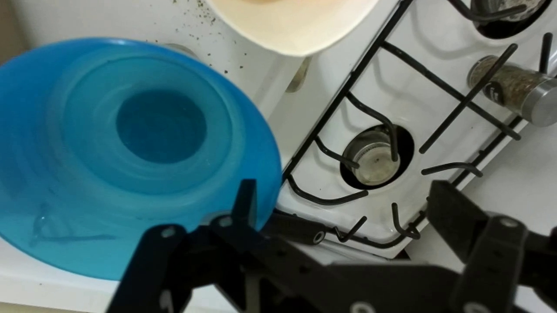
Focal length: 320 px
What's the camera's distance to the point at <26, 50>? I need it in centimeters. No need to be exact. 21 centimeters
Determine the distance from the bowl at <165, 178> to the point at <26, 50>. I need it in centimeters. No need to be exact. 13 centimeters
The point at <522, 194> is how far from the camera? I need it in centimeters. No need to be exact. 41 centimeters
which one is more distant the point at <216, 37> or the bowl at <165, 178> The point at <216, 37>
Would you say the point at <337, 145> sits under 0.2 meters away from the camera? No
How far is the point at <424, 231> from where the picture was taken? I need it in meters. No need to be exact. 0.50 meters
